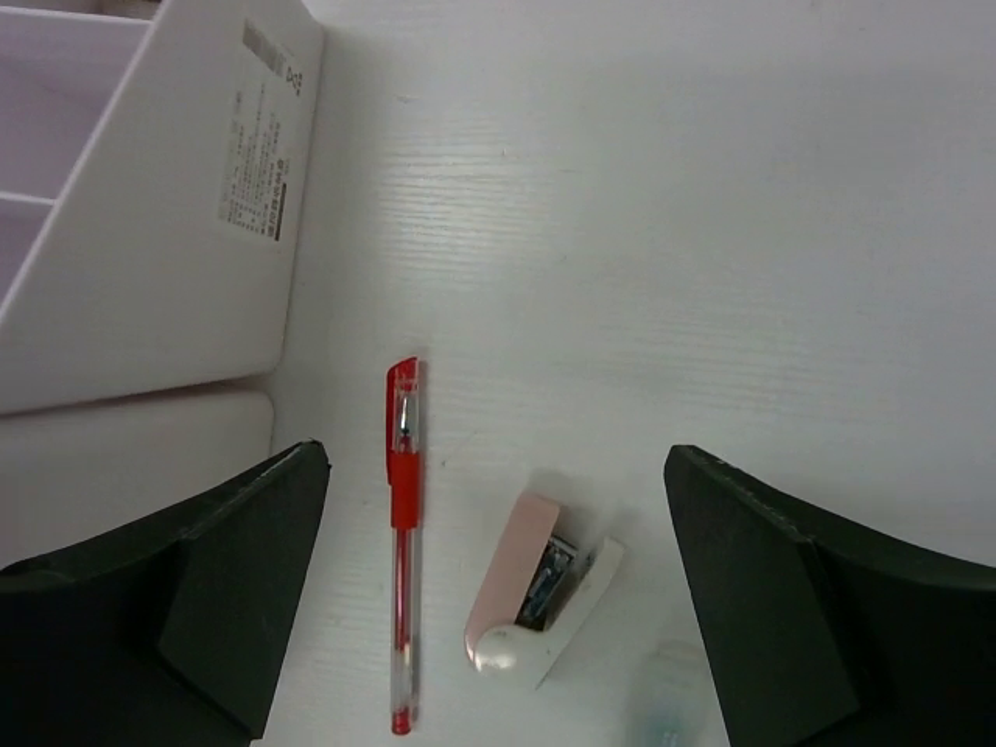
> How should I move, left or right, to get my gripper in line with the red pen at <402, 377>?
left
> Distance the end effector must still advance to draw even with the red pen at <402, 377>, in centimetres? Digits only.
7.0
